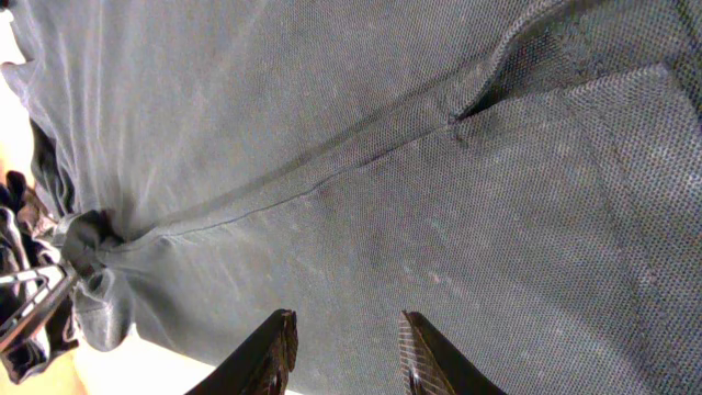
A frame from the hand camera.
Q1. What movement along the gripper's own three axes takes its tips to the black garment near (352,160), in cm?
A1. 0.2 right, 2.4 up, 6.7 forward

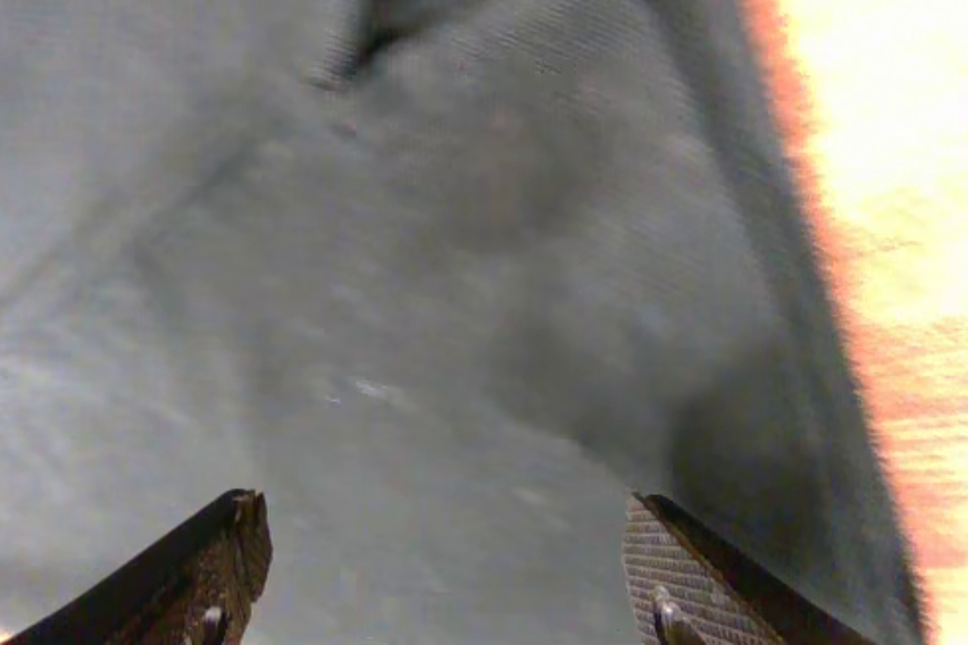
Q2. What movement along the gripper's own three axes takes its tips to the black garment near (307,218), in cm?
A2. 2.8 left, 3.0 up, 5.0 forward

